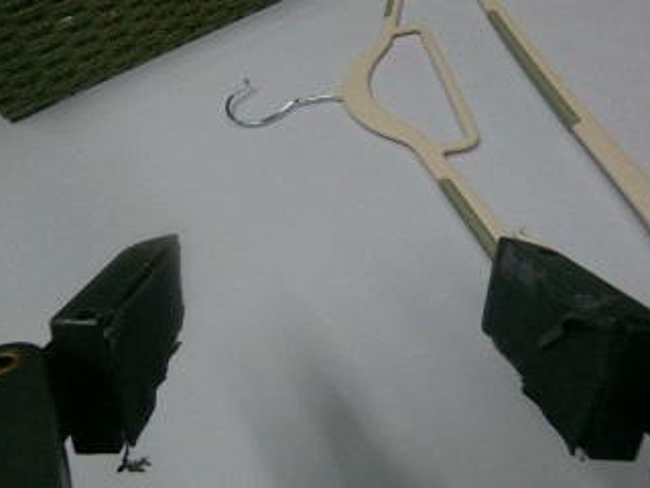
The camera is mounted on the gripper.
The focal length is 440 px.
What's the distance from my viewpoint to the spot at 417,326 (centimetres)? -> 18.5
I want to know how far the spot at 187,462 is from the camera. Measure in centimetres. -> 16.2
Which sits in front relative to the camera, the spot at 179,66 or the spot at 516,405? -> spot at 516,405
